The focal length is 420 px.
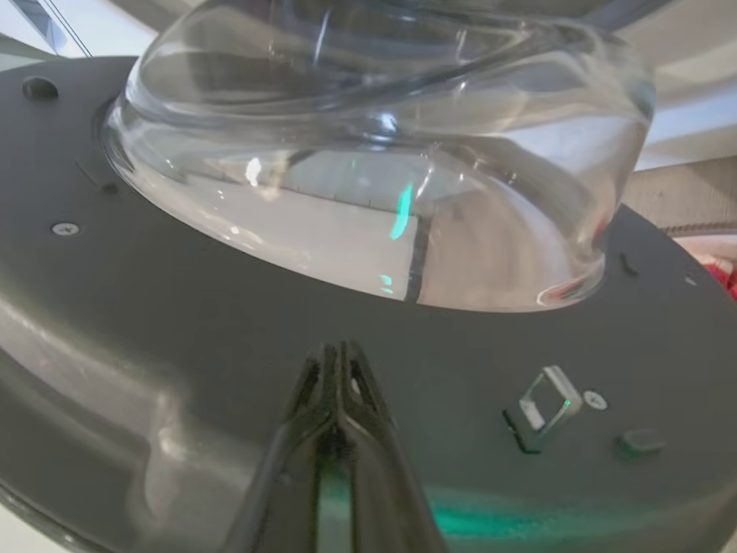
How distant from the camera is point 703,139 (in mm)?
488

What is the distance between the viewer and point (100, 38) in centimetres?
35.5

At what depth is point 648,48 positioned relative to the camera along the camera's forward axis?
1.095 ft

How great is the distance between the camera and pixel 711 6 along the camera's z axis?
0.911 feet

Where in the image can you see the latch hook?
(544, 403)

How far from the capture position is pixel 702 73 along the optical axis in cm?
34.9

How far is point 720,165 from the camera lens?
542 mm
